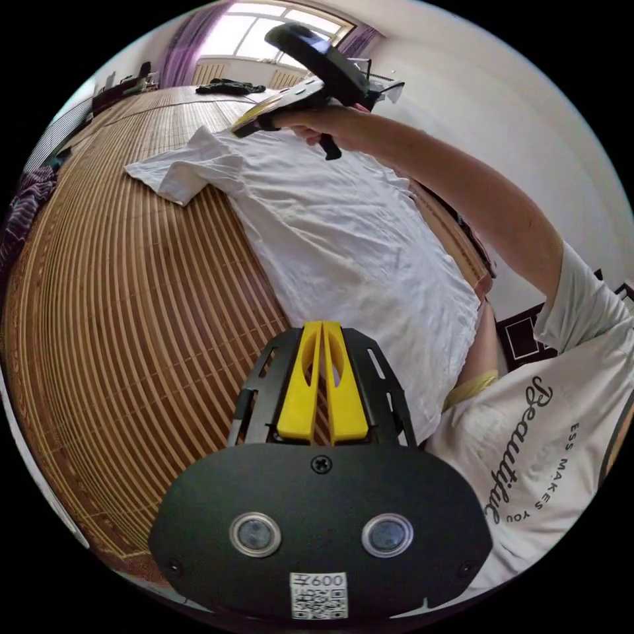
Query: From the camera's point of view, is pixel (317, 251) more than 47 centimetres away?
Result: No.
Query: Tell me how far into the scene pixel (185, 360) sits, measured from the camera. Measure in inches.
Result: 7.1 inches or so.
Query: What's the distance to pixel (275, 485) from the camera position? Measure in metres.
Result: The depth is 0.040 metres.
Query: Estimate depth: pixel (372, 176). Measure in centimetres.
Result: About 59.2 centimetres from the camera.
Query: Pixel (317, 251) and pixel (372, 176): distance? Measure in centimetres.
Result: About 57.6 centimetres, straight-line.
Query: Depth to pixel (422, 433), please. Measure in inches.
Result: 12.7 inches.
